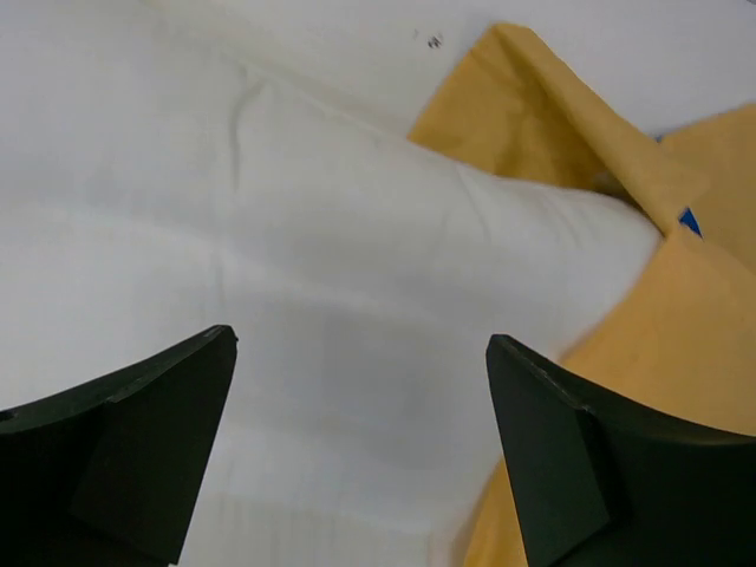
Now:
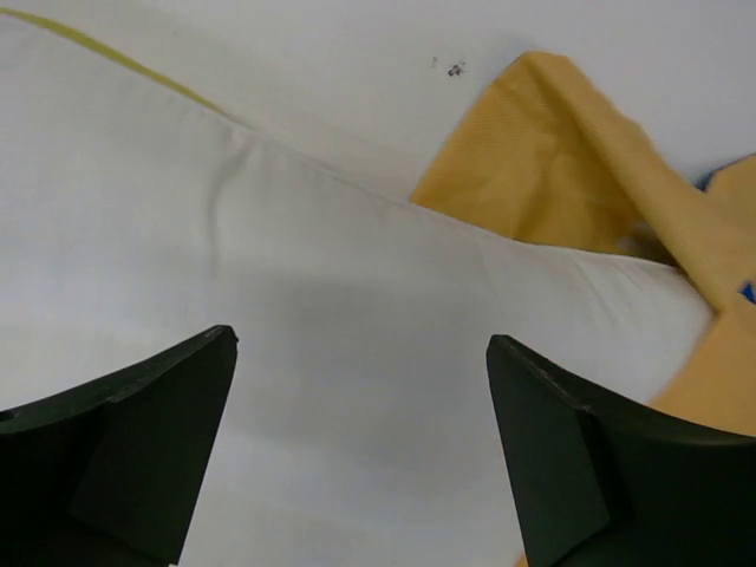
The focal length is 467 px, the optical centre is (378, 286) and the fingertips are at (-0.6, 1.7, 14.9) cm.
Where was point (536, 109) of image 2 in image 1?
[506, 75]
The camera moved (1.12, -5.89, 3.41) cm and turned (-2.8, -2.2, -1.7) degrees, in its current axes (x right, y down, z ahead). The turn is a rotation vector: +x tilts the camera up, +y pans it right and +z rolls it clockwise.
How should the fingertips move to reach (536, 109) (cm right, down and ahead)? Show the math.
Match in image 1: (506, 75)
Lens distortion: small
With the camera's turn undone = (506, 75) rotated by (2.8, 2.2, 1.7) degrees = (536, 49)
Parallax in y = 49 - 109 = -60 px
Pixels from centre = 49 - 286 = -237 px
Depth = (focal length * move down - pixels from centre * move ahead) / parallax = (467 * (-5.89) - (-237) * 3.41) / (-60) = (-2750.63 - (-808.17)) / (-60) = -1942.46 / (-60) = 32.4 cm
Right of the camera: about 11.1 cm
Down from the camera: about -12.3 cm
Offset = (right, down, depth) - fingertips = (11.1, -12.3, 32.4) - (-0.6, 1.7, 14.9) = (11.7, -14.0, 17.5) cm
Between the fingers? no
